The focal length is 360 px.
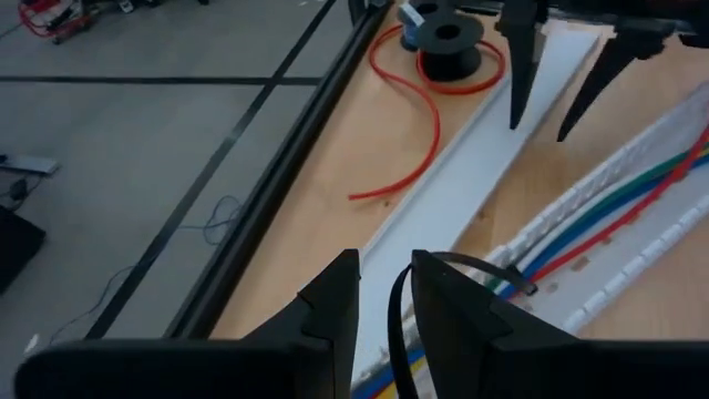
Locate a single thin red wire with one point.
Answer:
(437, 125)

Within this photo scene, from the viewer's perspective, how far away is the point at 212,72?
2.054 meters

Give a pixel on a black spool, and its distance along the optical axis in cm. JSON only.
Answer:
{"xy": [450, 41], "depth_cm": 34.1}

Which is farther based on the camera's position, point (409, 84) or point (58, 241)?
point (58, 241)

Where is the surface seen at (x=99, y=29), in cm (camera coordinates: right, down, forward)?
(-210.4, -141.3, 289.3)

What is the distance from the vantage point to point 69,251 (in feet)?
4.616

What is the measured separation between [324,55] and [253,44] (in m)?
0.547

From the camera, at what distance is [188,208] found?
141.4 centimetres

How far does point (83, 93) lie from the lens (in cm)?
223.7

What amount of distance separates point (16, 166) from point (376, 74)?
7.425 ft

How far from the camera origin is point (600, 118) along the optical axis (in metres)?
0.287

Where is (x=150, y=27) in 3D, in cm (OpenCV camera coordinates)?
(-156.2, -132.4, 267.9)

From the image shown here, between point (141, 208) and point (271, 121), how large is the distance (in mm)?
665

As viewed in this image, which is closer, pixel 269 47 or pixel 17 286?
pixel 17 286

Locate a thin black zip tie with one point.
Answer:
(478, 263)

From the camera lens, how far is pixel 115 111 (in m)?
2.015

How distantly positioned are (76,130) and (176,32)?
3.301ft

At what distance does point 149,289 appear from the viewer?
1209mm

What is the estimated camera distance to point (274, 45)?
2093 millimetres

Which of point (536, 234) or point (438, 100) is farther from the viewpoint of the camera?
point (438, 100)

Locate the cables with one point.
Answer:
(620,205)
